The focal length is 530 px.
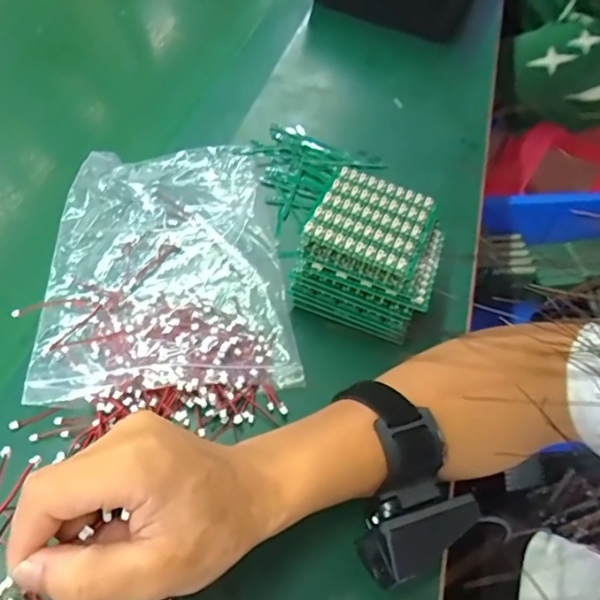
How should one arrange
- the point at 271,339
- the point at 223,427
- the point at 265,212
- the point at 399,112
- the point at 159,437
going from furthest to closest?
the point at 399,112
the point at 265,212
the point at 271,339
the point at 223,427
the point at 159,437

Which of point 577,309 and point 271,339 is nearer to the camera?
point 271,339

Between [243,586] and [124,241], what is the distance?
26.6cm

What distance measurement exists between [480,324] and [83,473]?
0.757m

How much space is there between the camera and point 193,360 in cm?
35.4

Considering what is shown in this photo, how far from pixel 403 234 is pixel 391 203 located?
0.101 ft

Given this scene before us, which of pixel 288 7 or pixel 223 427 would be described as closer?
pixel 223 427

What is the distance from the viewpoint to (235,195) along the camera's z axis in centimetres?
46.6

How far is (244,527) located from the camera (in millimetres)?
236

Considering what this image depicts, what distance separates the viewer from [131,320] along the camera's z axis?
0.373m

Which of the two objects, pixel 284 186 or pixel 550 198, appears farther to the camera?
pixel 550 198

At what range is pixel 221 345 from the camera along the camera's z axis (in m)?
0.358

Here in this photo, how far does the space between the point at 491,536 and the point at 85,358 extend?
38.1 cm

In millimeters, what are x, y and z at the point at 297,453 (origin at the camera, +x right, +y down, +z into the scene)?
(-1, 77, 268)

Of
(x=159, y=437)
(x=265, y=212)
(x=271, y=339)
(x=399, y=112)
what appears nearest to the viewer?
(x=159, y=437)

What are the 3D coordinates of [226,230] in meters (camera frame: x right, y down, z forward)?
(-0.061, -0.057, 0.439)

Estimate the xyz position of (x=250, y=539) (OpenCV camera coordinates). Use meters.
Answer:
(-0.022, 0.107, 0.238)

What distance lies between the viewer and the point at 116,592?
0.662 ft

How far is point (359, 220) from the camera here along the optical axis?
373 millimetres

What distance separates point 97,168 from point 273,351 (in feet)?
0.744

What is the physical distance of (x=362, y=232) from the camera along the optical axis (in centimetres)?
36.7

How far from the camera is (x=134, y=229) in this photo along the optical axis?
1.413 ft

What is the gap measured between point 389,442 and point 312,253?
0.146 meters
